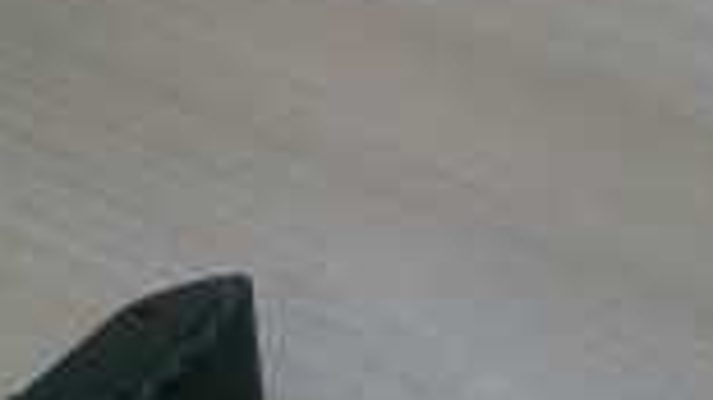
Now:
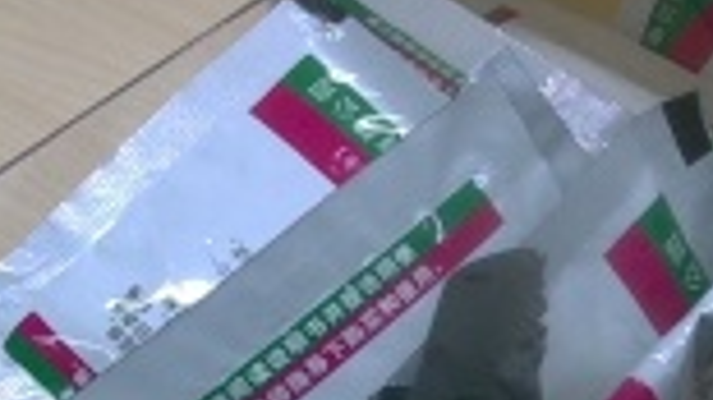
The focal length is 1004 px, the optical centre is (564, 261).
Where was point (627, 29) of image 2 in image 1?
out of view
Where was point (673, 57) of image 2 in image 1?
out of view
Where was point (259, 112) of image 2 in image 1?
out of view
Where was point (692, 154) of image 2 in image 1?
out of view
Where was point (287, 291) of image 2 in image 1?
out of view
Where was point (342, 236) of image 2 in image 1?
out of view
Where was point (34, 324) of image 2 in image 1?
out of view
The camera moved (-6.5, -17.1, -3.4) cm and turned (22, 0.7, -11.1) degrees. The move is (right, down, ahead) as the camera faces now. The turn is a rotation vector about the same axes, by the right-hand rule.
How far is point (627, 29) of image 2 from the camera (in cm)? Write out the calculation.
Same point in image 1: out of view, so can't triangulate
Estimated depth ≈ 20.6 cm
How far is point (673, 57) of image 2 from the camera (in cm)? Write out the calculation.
Same point in image 1: out of view, so can't triangulate
Estimated depth ≈ 20.1 cm
